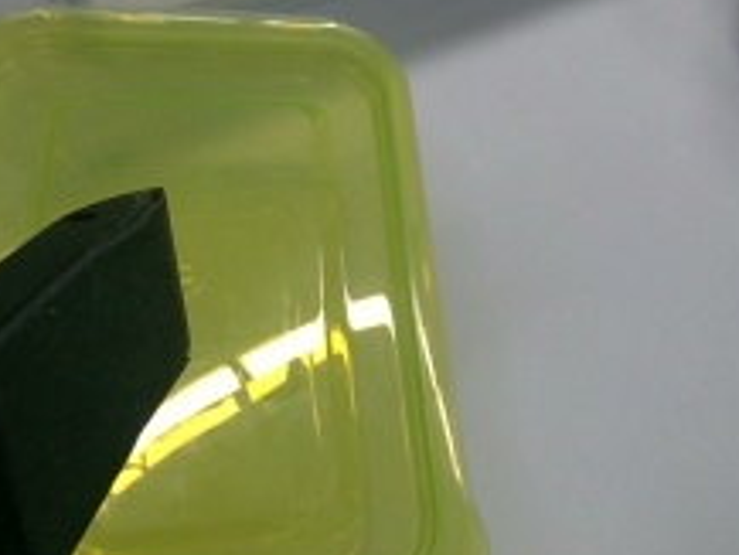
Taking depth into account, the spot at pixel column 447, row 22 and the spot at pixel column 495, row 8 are two centimetres apart.
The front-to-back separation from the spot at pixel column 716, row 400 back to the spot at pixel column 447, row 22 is six centimetres.
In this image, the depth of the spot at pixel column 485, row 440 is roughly twenty centimetres.
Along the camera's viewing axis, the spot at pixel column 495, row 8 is twenty-eight centimetres out.
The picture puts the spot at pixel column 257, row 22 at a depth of twenty-one centimetres.
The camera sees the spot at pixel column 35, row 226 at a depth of twenty-one centimetres.
